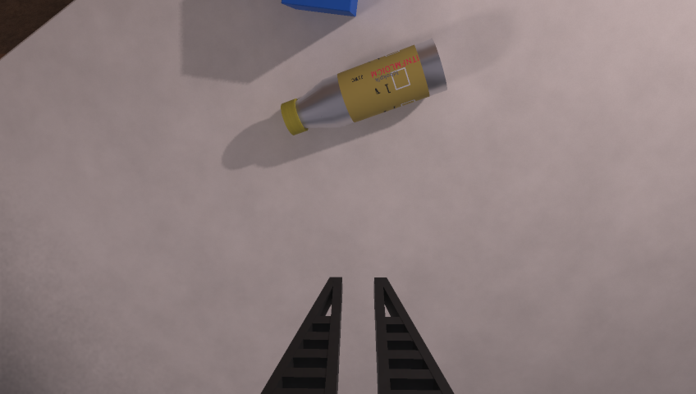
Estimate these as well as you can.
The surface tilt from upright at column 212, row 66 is 90°.
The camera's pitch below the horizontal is 70°.
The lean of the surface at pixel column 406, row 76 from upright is 87°.
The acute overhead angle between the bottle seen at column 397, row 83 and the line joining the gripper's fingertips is 20°.
